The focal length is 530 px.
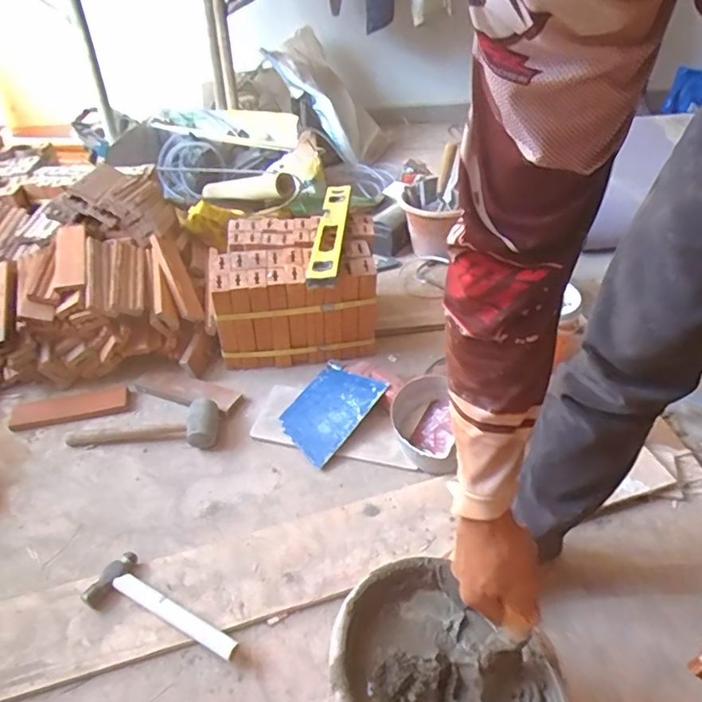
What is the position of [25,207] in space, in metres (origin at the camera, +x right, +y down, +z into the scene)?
(-0.850, -0.375, 1.387)

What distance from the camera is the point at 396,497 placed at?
3.051 feet

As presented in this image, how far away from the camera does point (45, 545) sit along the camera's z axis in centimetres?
88.9

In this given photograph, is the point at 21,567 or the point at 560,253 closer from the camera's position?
the point at 560,253

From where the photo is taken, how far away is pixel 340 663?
58.5 cm

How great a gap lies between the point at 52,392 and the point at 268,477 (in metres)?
0.536

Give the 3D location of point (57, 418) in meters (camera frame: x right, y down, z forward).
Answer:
(-0.606, 0.139, 1.096)

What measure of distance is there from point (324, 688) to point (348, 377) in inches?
22.24

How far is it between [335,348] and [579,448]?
62.1 cm

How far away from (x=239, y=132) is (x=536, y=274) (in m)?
1.724

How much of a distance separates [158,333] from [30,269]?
308mm

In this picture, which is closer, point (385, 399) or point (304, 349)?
point (385, 399)

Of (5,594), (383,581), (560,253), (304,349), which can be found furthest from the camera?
(304,349)

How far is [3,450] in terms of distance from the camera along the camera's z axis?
1.033 meters

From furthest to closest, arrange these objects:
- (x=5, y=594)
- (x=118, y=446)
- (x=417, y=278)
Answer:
1. (x=417, y=278)
2. (x=118, y=446)
3. (x=5, y=594)

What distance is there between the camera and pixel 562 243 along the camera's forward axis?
377 mm

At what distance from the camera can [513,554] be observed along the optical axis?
18.27 inches

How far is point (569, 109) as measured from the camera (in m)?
0.292

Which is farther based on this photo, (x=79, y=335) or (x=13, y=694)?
(x=79, y=335)

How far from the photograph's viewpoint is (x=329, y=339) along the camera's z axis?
1.172 meters

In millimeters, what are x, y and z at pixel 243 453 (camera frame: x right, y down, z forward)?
(-207, 198, 1028)

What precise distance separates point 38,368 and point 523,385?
104.6 centimetres

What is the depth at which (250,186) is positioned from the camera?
158.8 cm
